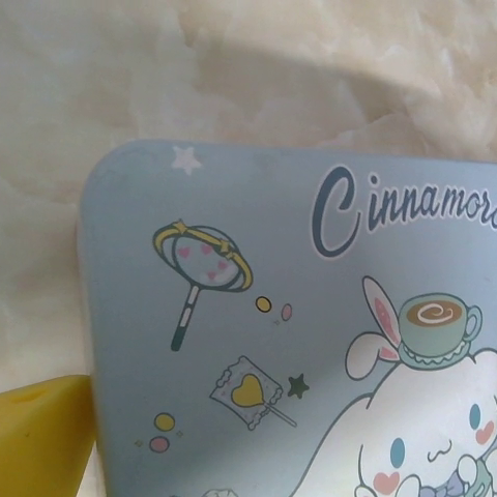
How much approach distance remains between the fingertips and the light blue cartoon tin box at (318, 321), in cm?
1.1 centimetres
